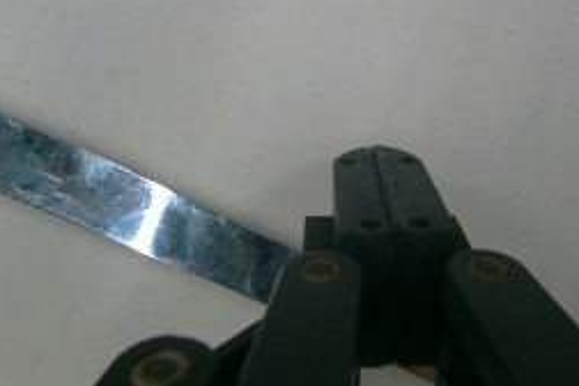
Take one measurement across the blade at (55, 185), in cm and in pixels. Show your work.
Real size ≈ 1.5 cm
Edge pixels: (45, 209), (73, 146)
Size in pixels = √((73 - 45)² + (209 - 146)²) = 69 px
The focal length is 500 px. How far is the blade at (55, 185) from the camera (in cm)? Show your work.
Depth = focal length × real size / size in pixels = 500 × 1.5 / 69 = 10.9 cm
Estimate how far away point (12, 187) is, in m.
0.112
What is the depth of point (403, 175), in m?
0.090
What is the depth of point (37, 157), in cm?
11.2
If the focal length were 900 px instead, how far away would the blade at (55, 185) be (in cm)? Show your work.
Depth = focal length × real size / size in pixels = 900 × 1.5 / 69 = 19.6 cm
